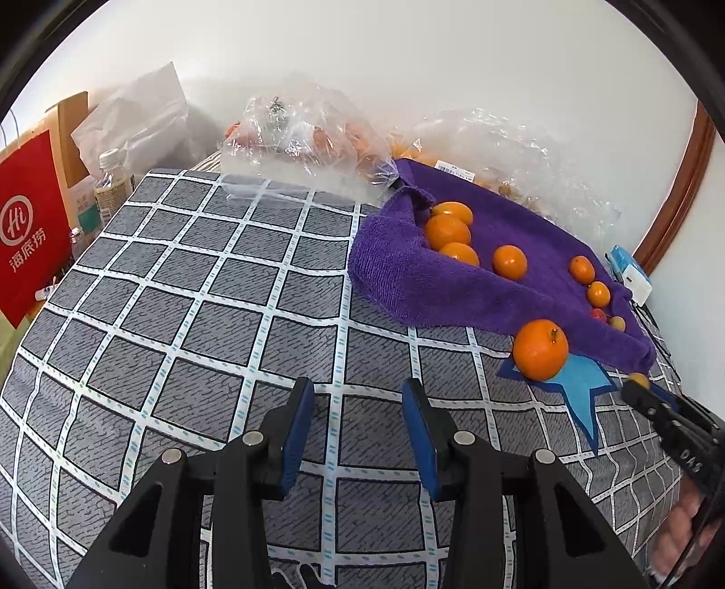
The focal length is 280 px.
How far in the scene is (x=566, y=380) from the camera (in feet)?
0.554

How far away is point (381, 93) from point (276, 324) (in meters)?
0.421

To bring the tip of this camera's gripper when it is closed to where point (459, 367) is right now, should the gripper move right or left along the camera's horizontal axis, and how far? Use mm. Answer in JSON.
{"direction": "right", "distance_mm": 60}

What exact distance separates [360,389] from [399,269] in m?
0.064

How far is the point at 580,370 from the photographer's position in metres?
0.181

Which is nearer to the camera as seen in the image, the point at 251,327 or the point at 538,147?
the point at 251,327

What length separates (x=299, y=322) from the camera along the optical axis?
149mm

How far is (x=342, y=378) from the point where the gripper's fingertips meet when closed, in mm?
8

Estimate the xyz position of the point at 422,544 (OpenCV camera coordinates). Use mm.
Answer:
(27, 95, 84)

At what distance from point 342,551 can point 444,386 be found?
0.100 m

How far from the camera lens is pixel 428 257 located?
147 millimetres

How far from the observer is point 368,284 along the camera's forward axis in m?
0.153

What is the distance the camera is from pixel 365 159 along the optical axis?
10.31 inches

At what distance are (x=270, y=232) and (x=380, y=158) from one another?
14.5 centimetres

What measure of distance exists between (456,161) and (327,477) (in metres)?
0.414

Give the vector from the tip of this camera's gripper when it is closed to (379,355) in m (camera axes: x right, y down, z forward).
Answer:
(0.012, -0.013, 0.015)

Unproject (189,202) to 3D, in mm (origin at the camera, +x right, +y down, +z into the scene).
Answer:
(-141, -94, 188)

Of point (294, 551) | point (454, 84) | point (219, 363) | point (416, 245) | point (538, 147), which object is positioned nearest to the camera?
point (294, 551)

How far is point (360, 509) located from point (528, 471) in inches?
2.62

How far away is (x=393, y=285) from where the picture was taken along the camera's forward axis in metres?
0.147

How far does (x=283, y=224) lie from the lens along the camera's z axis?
201mm

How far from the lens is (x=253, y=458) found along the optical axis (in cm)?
6.7

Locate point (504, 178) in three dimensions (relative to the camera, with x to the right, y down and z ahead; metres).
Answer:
(0.238, -0.221, 0.369)

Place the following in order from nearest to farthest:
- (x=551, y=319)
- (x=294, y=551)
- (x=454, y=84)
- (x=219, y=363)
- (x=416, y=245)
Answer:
(x=294, y=551) → (x=219, y=363) → (x=416, y=245) → (x=551, y=319) → (x=454, y=84)

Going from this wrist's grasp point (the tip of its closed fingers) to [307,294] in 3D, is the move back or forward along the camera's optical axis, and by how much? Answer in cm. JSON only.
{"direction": "forward", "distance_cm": 3.3}

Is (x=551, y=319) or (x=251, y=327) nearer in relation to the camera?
(x=251, y=327)

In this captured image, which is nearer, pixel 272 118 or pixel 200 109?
pixel 272 118
